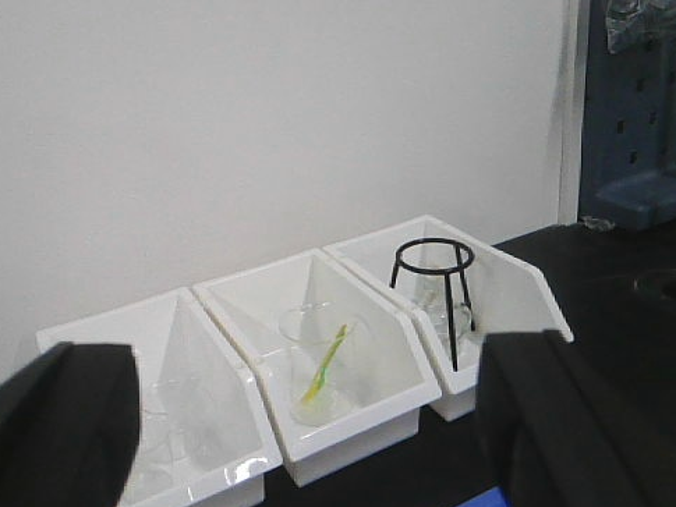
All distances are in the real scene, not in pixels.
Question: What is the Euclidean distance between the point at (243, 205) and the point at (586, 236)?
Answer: 525 mm

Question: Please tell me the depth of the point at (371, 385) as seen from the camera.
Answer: 692 mm

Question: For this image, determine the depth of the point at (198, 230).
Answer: 783 mm

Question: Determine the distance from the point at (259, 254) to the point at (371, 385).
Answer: 231 mm

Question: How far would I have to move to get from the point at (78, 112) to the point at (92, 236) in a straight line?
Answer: 133 mm

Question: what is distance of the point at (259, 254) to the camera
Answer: 836 mm

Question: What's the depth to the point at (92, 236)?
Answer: 725 mm

